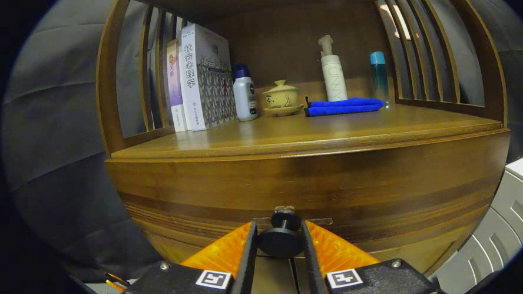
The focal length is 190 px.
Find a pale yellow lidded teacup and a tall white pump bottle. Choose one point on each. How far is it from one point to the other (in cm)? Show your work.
Pale yellow lidded teacup: pixel (281, 97), depth ≈ 37.4 cm
Tall white pump bottle: pixel (333, 73), depth ≈ 37.9 cm
Difference across the image ≈ 13.0 cm
Depth difference = 37.9 - 37.4 = 0.5 cm
Distance = √(difference across the image² + depth difference²) = √(13.0² + 0.5²) = 13.0 cm
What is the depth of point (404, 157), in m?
0.134
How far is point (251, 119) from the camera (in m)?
0.394
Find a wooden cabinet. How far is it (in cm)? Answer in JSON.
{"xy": [308, 182], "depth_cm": 15.4}
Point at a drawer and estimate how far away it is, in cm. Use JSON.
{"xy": [308, 206], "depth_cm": 15.7}
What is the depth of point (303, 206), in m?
0.158
